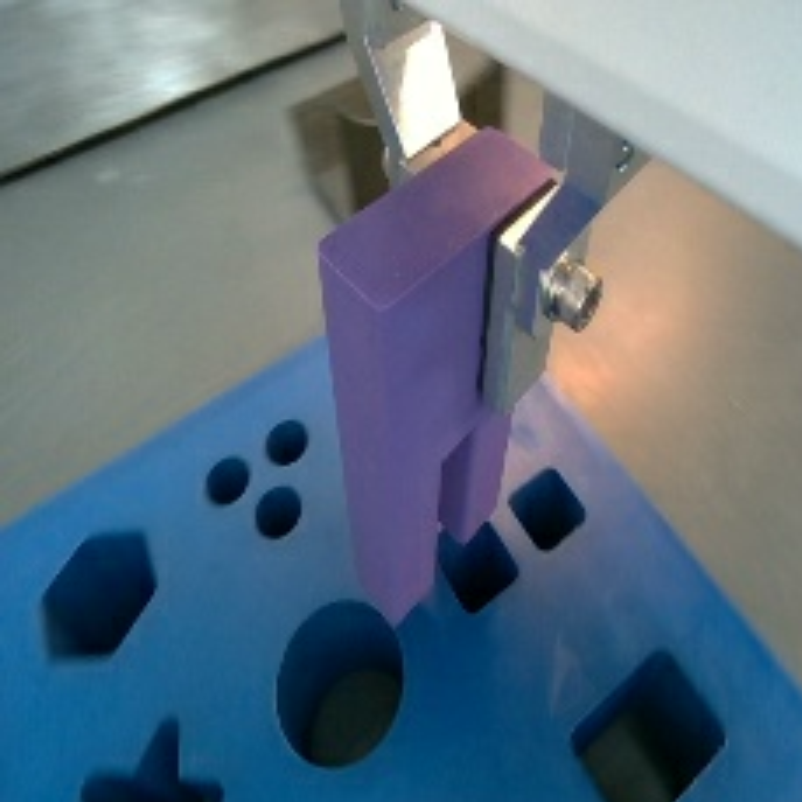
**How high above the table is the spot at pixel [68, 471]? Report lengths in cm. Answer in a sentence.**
It's 0.0 cm up.

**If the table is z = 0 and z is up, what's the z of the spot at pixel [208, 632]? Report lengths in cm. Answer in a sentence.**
It's 5.2 cm up.

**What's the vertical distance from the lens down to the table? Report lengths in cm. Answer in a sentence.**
The camera is at 23.0 cm.

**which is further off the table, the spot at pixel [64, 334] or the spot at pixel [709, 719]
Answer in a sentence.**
The spot at pixel [709, 719] is higher.

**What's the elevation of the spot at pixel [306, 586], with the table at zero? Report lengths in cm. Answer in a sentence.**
It's 5.2 cm up.

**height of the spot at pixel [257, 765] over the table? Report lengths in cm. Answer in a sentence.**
Its height is 5.2 cm.

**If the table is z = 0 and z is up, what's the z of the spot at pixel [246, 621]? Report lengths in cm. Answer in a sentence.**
It's 5.2 cm up.

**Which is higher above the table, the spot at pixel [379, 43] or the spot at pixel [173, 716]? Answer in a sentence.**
It's the spot at pixel [379, 43].

